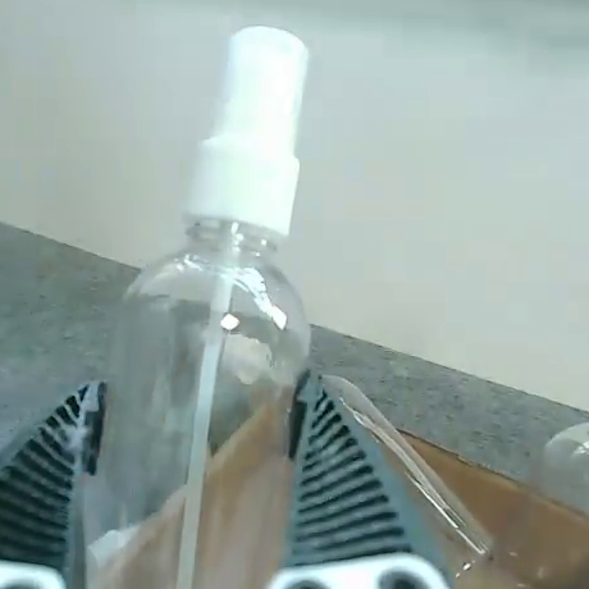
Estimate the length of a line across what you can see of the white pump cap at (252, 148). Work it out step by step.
Physical size: about 5.0 cm
Opposite edges: (237, 221), (278, 29)
Apparent size = sqrt((278 - 237)^2 + (221 - 29)^2) = 196 px
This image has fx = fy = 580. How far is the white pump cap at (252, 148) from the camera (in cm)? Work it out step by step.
Distance from the camera = focal length * physical size / apparent size = 580 * 5.0 / 196 = 14.8 cm
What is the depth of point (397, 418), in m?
0.33
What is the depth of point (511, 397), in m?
0.36
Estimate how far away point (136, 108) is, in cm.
43.8
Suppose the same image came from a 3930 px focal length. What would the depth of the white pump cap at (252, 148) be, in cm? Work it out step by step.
Distance from the camera = focal length * physical size / apparent size = 3930 * 5.0 / 196 = 100.3 cm
